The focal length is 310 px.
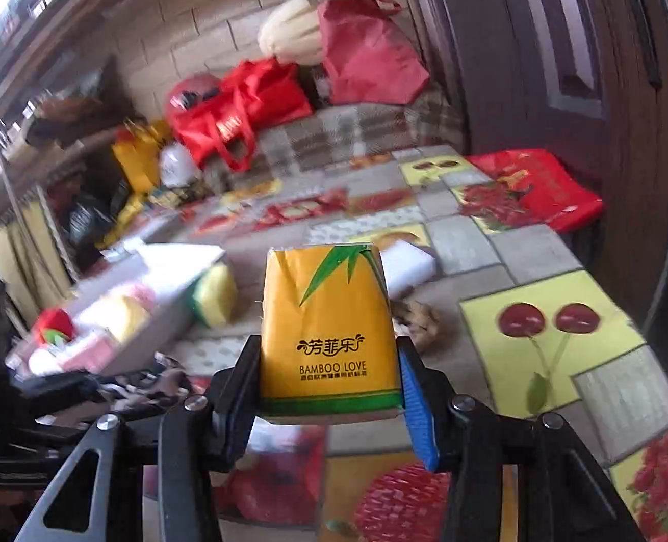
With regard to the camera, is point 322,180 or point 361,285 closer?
point 361,285

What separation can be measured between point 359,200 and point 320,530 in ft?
1.439

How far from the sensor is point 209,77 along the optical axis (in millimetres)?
856

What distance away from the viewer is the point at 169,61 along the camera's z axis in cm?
93.6

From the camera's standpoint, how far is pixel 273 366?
0.103m

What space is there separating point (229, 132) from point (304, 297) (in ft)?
2.617

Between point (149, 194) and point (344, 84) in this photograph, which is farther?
point (149, 194)

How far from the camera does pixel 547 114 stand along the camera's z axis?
0.541 m

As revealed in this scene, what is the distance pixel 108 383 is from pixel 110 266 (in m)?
0.551

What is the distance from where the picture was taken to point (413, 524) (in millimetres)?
116

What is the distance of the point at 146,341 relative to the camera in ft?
0.881

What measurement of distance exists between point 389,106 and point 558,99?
409mm

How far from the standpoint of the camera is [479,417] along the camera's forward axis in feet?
0.230

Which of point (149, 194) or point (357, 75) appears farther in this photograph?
point (149, 194)

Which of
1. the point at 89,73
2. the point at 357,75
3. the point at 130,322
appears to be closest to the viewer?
the point at 130,322

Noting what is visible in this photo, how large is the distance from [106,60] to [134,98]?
0.254 meters

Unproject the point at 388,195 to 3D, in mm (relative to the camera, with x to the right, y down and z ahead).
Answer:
(83, -115, 468)

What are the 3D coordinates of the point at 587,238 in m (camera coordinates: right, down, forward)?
(0.511, -0.061, 0.480)

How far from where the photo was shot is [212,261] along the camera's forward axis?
34.7 cm

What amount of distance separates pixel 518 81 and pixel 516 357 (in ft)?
2.482

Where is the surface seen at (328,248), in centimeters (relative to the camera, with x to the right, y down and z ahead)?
(-0.2, -0.9, 13.0)

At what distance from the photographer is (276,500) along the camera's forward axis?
0.144 meters

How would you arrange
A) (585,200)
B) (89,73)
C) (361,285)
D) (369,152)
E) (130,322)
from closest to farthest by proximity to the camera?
(361,285) < (130,322) < (585,200) < (369,152) < (89,73)
